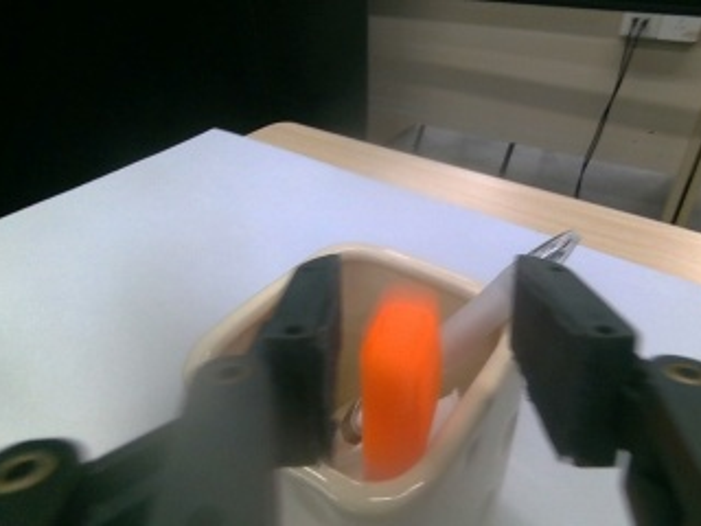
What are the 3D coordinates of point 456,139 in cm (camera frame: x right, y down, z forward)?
(46.8, -54.3, 205.7)

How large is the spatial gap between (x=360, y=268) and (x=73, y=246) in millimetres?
311

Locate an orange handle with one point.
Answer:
(399, 384)

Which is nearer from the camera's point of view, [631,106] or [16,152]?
[16,152]

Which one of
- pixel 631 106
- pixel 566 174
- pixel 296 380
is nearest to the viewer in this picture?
pixel 296 380

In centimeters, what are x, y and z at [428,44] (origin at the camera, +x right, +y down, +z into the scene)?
(24.4, -68.0, 146.5)

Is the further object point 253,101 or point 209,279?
point 253,101

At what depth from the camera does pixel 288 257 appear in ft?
1.16

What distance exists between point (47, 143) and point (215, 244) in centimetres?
54.5

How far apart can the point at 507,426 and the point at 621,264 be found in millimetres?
232

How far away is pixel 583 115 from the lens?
1.30 metres

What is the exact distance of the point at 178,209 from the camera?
424 mm

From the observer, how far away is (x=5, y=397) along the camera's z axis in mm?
272

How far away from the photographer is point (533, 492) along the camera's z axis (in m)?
0.20

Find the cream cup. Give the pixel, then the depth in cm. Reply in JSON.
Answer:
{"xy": [360, 483], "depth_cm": 10.2}

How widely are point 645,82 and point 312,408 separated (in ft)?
4.68

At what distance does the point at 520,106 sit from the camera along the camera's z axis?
1397mm

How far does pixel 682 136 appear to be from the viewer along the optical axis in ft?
3.90

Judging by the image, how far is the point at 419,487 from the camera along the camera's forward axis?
9.9 cm
